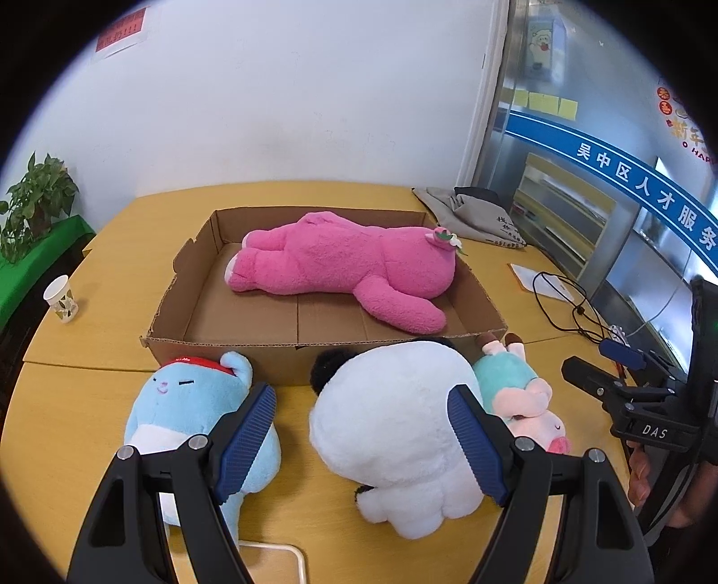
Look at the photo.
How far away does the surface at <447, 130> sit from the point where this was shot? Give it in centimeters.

Approximately 83.7 centimeters

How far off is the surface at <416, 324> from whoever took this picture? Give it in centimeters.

Approximately 37.8 centimeters

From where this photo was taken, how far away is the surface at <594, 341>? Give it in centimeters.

Approximately 45.5 centimeters

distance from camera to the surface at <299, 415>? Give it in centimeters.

Approximately 29.3 centimeters

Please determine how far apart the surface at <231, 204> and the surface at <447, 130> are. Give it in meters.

Approximately 0.800 meters

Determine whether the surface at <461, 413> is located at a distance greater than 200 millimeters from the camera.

No

